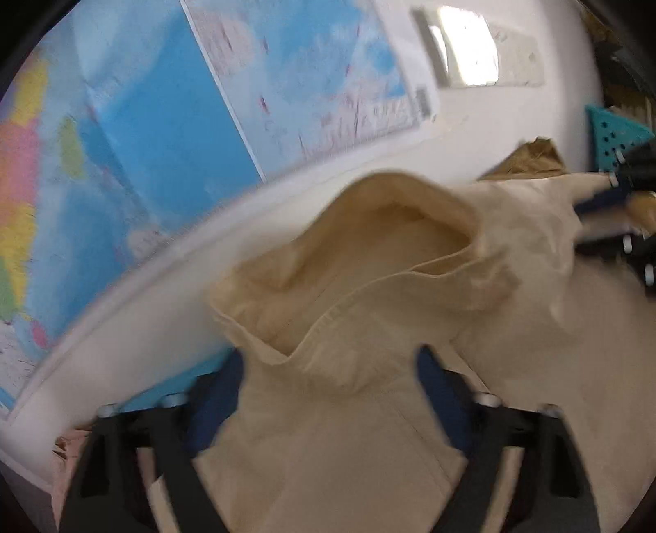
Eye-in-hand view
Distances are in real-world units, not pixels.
What's the as-the-crow-flies distance from point (278, 140) to point (206, 312)? Answer: about 14.5 cm
What depth does the camera see point (146, 308) at? Answer: about 16.6 cm
In this picture, how far from the camera is point (271, 144)? Answer: about 14.3 cm
